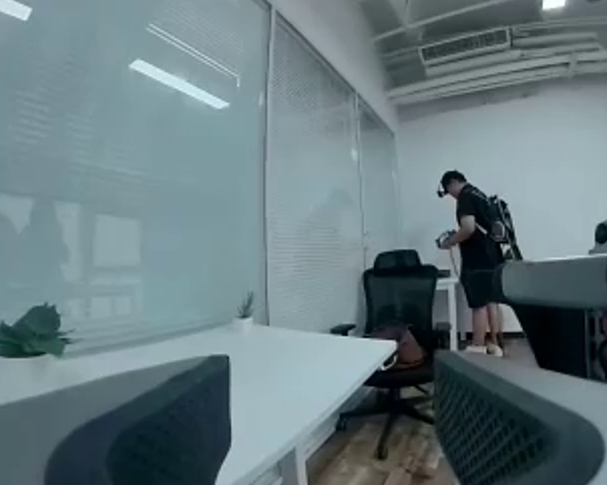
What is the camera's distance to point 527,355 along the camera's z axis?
2126 millimetres

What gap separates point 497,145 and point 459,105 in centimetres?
64.3

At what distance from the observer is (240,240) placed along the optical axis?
1.152m

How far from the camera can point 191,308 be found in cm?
96.5

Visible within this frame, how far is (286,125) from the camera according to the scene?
141.3cm

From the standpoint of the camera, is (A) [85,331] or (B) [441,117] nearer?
(A) [85,331]

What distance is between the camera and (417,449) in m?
1.321

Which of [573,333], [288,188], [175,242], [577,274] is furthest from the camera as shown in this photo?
[288,188]

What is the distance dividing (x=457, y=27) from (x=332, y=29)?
5.457 feet

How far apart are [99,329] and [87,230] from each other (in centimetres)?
25.0

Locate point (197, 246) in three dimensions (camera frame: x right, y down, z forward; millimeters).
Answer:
(-349, 17, 992)

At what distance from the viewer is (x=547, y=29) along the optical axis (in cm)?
195.9

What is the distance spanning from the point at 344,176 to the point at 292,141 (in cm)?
58.3

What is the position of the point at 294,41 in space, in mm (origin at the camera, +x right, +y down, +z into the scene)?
(-74, -1123, 1486)

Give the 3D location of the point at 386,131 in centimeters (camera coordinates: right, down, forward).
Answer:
(82.0, -109.8, 279.6)

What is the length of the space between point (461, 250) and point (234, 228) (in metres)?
1.899

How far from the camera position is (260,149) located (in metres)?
1.259

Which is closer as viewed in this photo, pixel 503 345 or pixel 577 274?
pixel 577 274

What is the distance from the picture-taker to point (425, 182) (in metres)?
3.028

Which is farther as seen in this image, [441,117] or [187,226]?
[441,117]

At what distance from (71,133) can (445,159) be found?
3169mm

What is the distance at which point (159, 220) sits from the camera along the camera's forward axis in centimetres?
87.4

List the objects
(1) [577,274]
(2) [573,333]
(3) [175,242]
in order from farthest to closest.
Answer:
(3) [175,242], (2) [573,333], (1) [577,274]
